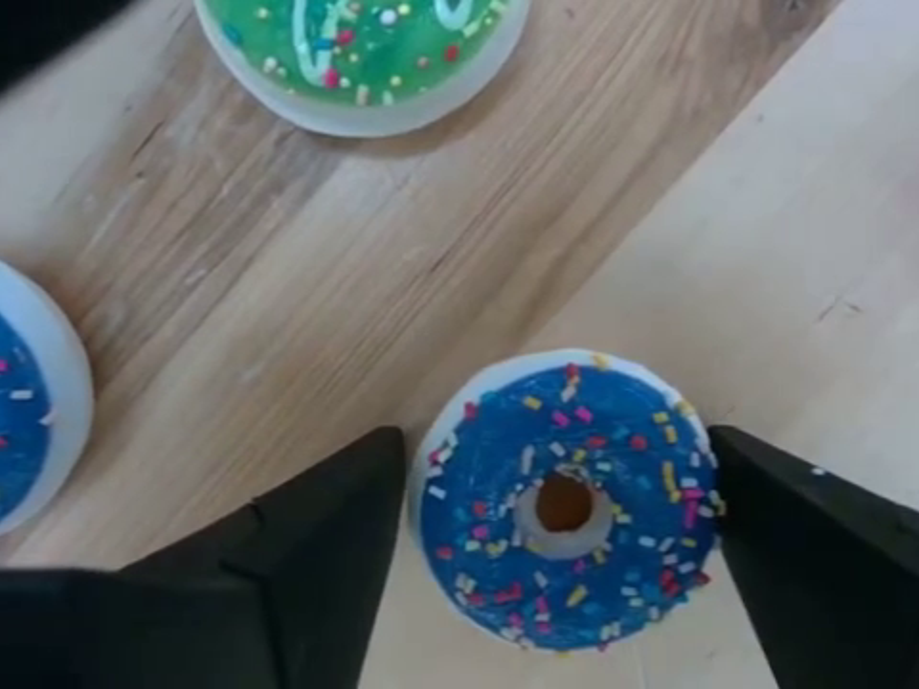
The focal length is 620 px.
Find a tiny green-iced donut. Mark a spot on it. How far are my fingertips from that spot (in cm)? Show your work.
Where the fingertips would meet: pixel (560, 461), depth: about 11.0 cm
Tiny green-iced donut: pixel (364, 48), depth: about 8.0 cm
Forward = object depth - fingertip depth = 8.0 - 11.0 = -3.0 cm
Right of the fingertips: about -2.8 cm
Down from the fingertips: about -5.9 cm
Distance = sqrt(forward^2 + right^2 + down^2) = sqrt((-3.0)^2 + (-2.8)^2 + (-5.9)^2) = 7.2 cm
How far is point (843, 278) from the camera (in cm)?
10.2
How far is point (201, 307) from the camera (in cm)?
10.0
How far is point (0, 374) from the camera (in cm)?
8.7
